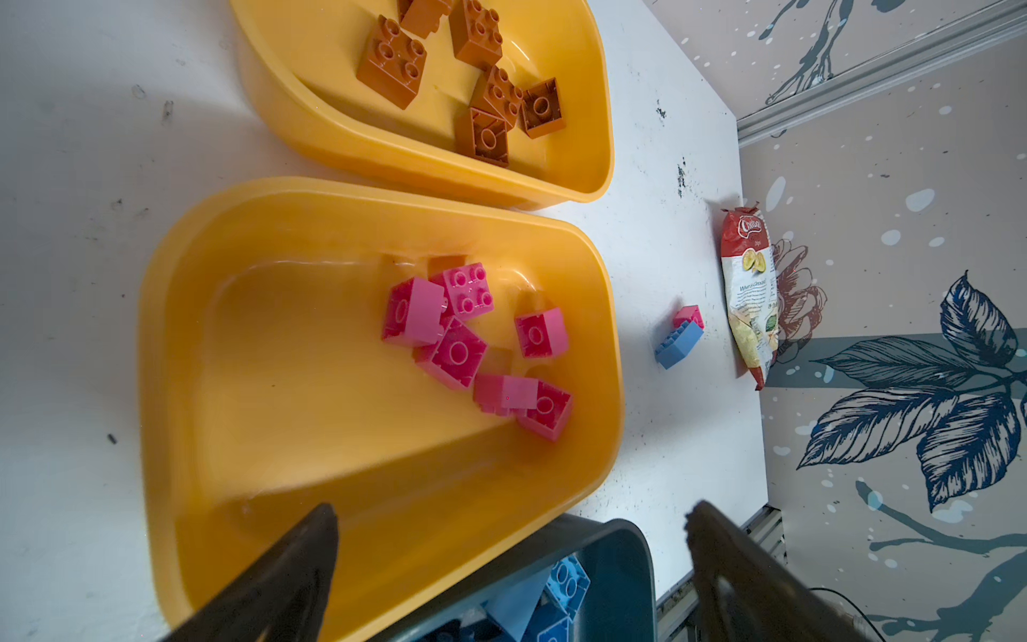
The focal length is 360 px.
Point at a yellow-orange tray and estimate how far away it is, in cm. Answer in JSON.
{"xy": [166, 333], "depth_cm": 10.6}
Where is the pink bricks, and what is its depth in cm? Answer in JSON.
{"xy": [457, 354], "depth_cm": 22.4}
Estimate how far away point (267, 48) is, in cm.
13.2
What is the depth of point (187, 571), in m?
0.108
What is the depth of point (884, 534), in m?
0.576
